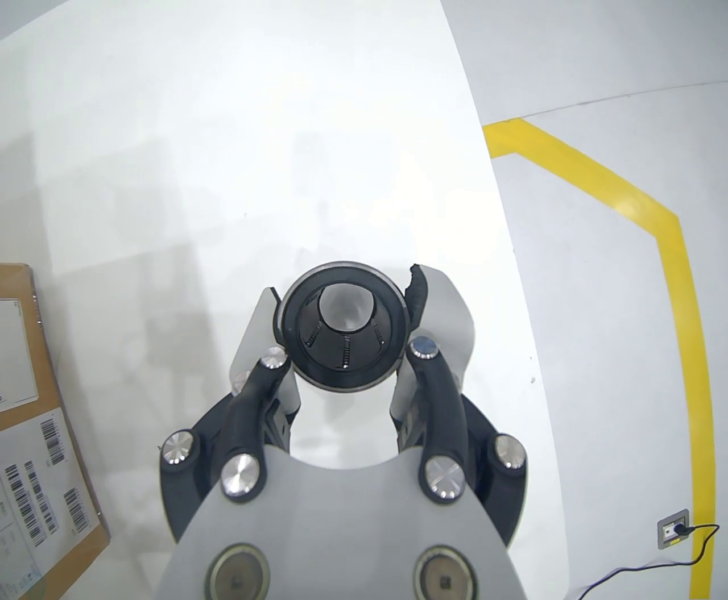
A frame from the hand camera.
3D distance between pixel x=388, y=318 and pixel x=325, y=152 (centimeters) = 13.1
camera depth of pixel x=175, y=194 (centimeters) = 18.5
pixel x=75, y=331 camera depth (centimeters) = 19.2
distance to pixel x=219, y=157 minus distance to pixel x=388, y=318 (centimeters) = 7.8
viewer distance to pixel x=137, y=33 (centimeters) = 18.0
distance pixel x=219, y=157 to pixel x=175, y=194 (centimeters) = 4.1
